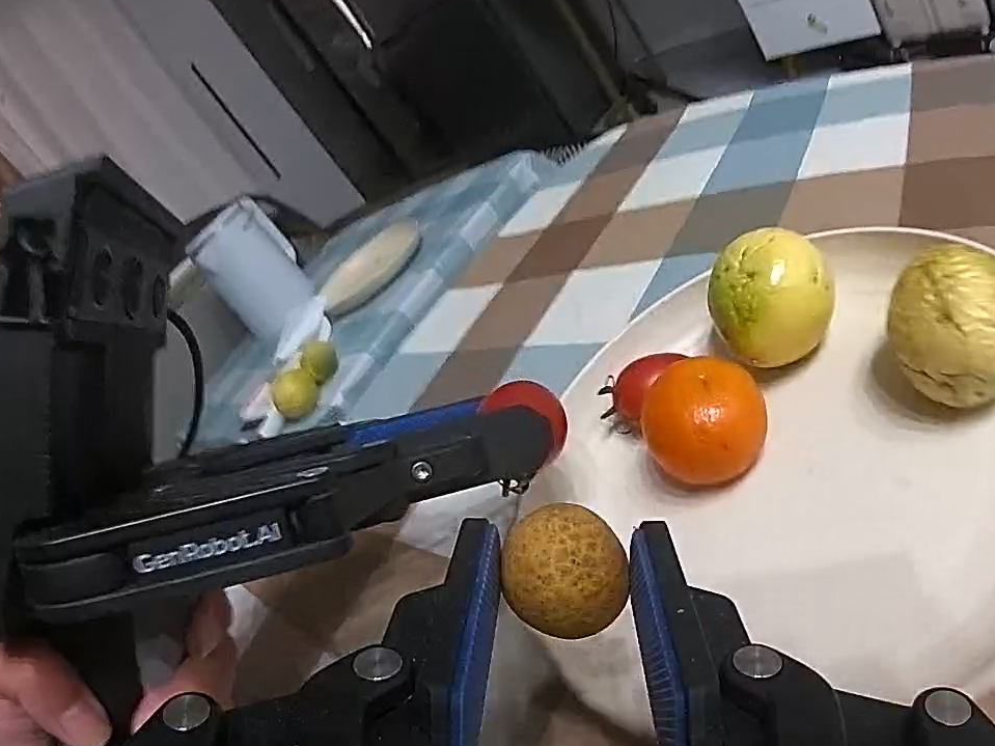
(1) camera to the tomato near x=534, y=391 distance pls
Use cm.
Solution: 19 centimetres
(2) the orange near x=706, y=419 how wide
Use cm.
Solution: 4 centimetres
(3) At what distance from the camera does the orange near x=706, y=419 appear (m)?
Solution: 0.19 metres
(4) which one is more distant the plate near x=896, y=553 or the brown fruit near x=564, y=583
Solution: the plate
